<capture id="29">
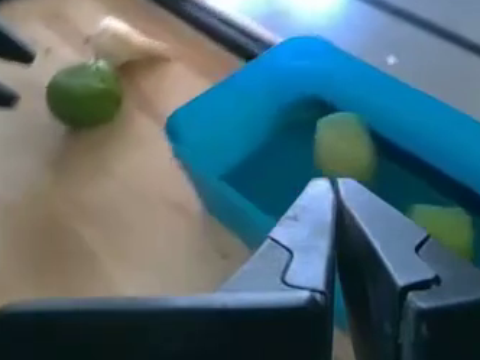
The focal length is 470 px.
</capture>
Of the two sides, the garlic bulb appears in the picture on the left.
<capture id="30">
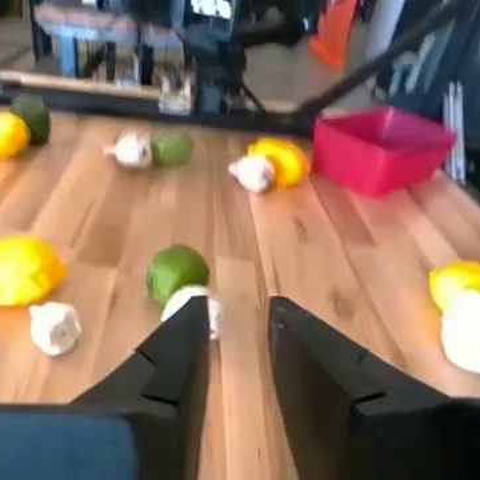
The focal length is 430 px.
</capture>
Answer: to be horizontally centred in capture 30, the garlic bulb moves right.
